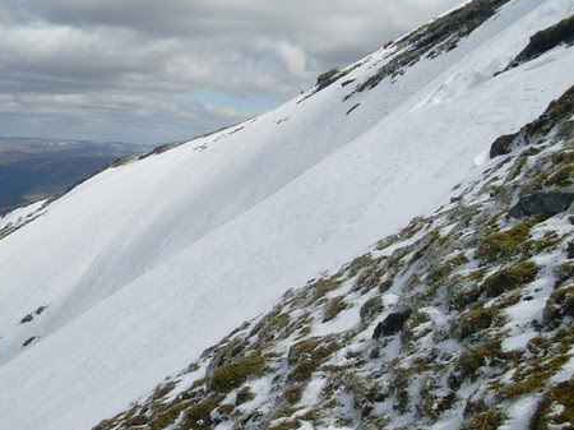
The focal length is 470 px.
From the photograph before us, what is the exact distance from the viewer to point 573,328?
7.69 meters

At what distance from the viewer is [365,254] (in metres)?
19.3

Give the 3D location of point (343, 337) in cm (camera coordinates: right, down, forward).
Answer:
(157, 339, 1304)

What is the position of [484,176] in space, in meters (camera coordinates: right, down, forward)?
(7.84, -1.52, 18.90)

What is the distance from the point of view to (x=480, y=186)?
17774 mm

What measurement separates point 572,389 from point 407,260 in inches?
343

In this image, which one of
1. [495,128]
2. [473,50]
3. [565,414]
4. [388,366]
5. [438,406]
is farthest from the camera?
[473,50]

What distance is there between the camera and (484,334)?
355 inches

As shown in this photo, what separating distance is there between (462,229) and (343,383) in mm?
6275

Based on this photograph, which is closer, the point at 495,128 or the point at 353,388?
the point at 353,388

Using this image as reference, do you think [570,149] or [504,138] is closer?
[570,149]

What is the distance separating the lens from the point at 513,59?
3531 centimetres

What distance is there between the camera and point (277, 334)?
1627 cm

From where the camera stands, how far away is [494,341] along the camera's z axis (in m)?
8.62

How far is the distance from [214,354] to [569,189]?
13646mm

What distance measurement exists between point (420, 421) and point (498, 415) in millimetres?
1894

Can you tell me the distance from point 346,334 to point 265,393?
8.87 ft

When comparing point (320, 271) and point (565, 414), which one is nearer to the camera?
point (565, 414)

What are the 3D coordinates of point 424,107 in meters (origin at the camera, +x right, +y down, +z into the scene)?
(10.17, -7.95, 35.12)

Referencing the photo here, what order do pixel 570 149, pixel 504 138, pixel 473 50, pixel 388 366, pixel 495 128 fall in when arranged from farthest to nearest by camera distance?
pixel 473 50
pixel 495 128
pixel 504 138
pixel 570 149
pixel 388 366

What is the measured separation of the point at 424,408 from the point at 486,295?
9.88ft

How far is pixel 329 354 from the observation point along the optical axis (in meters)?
12.5

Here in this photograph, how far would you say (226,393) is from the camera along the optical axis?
13.6 metres
